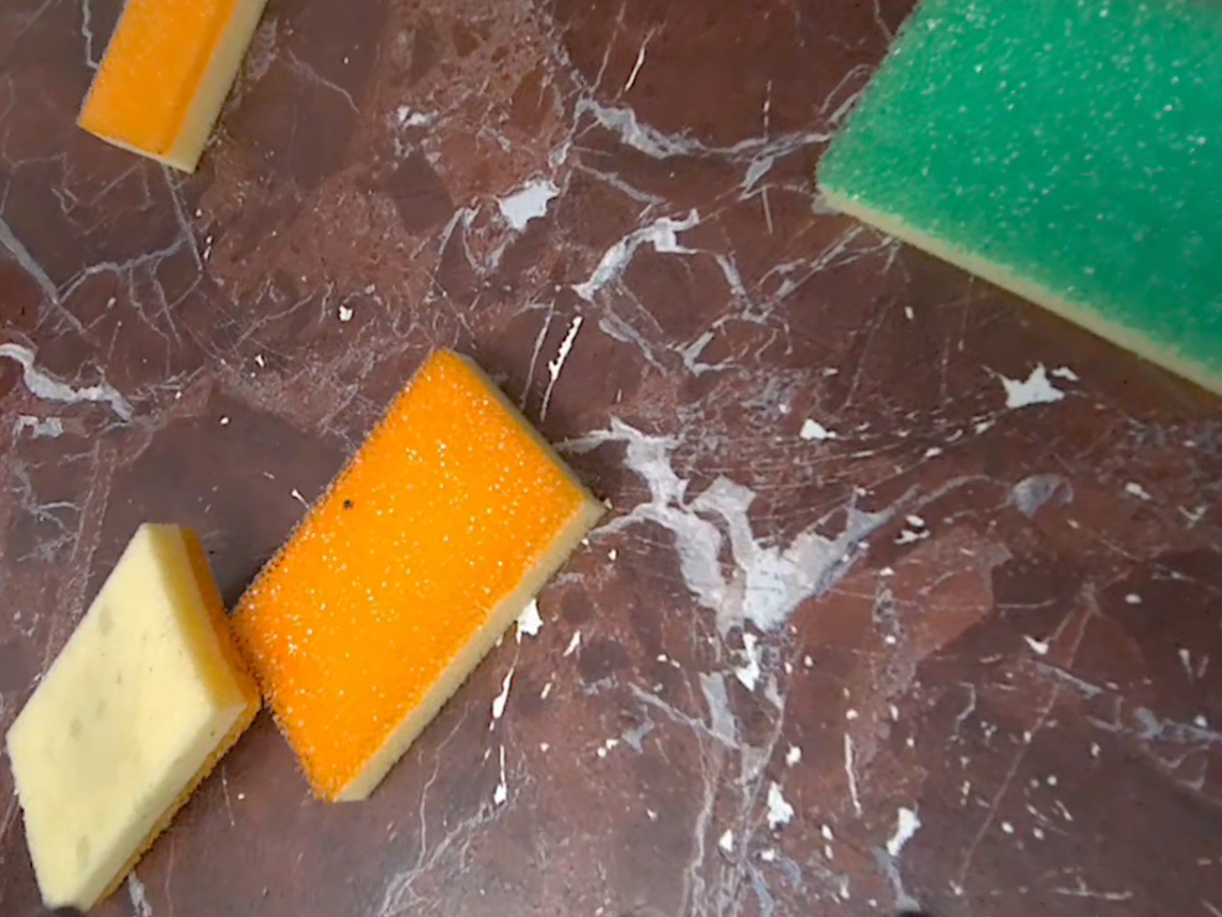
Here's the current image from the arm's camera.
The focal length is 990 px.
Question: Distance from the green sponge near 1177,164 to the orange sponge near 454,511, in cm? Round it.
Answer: ~19 centimeters

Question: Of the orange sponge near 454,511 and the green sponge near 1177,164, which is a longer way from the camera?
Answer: The orange sponge

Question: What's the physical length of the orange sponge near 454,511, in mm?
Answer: ~115 millimeters

